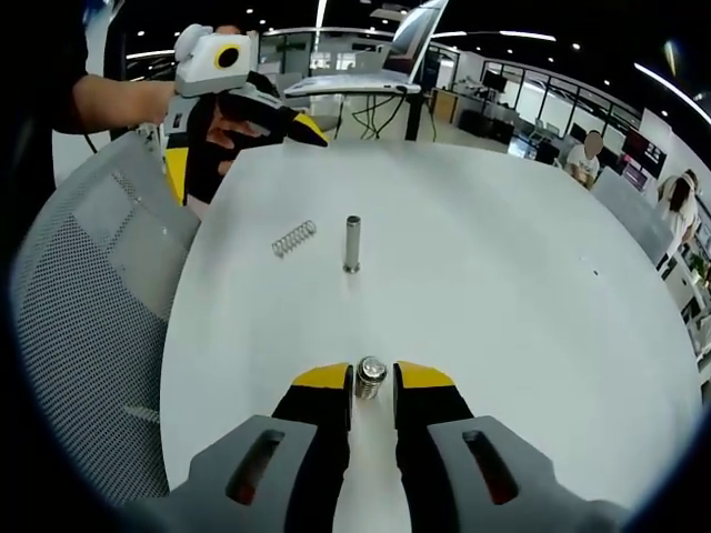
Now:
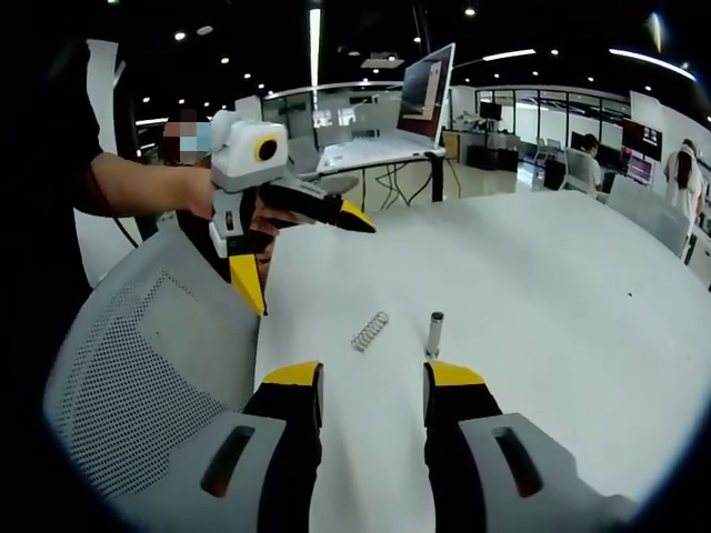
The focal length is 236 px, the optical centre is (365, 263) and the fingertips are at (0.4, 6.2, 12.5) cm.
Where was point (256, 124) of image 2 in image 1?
[222, 35]
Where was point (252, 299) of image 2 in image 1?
[175, 189]
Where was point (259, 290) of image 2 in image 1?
[183, 180]
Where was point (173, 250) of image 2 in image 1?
[131, 154]
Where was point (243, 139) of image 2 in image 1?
[206, 47]
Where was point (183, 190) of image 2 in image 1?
[149, 102]
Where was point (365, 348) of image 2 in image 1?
[285, 253]
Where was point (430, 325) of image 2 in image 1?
[347, 231]
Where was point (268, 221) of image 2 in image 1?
[225, 133]
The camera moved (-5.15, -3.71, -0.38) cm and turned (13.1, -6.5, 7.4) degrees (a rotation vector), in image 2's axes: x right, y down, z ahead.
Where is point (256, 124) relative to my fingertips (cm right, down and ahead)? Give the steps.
In image 1: (222, 35)
Lens distortion: too large to triangulate
Depth by eye ≈ 17.4 cm
Right of the camera ≈ -10.2 cm
Down from the camera ≈ -12.8 cm
Offset = (right, down, depth) − fingertips = (-10.2, -12.8, 17.4) − (0.4, 6.2, 12.5) = (-10.6, -19.0, 4.9) cm
Would the fingertips close on that exact spot? no
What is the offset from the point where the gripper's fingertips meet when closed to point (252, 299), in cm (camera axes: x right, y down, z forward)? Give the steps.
In image 1: (175, 189)
Lens distortion: too large to triangulate
Depth by eye ≈ 14.8 cm
Right of the camera ≈ -7.8 cm
Down from the camera ≈ 2.5 cm
Offset = (right, down, depth) − fingertips = (-7.8, 2.5, 14.8) − (0.4, 6.2, 12.5) = (-8.2, -3.7, 2.3) cm
Would the fingertips close on that exact spot? no
